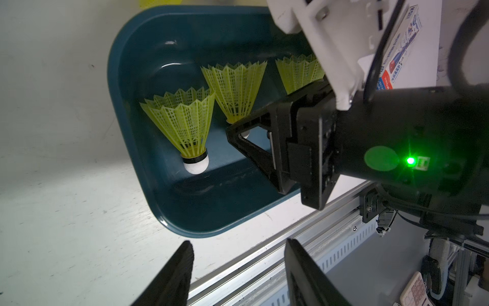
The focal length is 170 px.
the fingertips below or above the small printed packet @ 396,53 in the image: below
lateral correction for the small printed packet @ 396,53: right
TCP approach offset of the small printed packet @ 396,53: 31 cm
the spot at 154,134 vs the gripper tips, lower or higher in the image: higher
